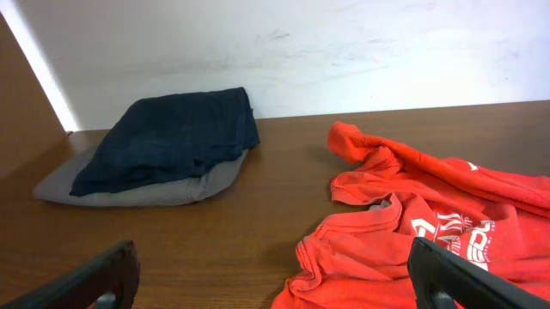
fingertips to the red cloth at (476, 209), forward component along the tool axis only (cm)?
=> In the pointing direction, the distance still to close between the jaws and the red cloth at (476, 209) is 20 cm.
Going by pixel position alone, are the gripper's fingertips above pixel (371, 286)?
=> Yes.
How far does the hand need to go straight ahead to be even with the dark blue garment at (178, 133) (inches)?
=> Looking down the gripper's axis, the fingertips are behind the dark blue garment at (178, 133) by 14 in.
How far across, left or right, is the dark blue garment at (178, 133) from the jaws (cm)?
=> I need to move sideways to line up with the dark blue garment at (178, 133), and the move is 16 cm to the left.
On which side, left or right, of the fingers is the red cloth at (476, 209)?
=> In the photo, the red cloth at (476, 209) is found to the right of the gripper.
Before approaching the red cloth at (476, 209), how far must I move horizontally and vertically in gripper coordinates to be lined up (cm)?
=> To line the gripper up with the red cloth at (476, 209) in its own frame, it should move 24 cm to the right and 13 cm down.
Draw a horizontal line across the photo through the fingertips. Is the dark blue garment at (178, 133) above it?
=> Yes.
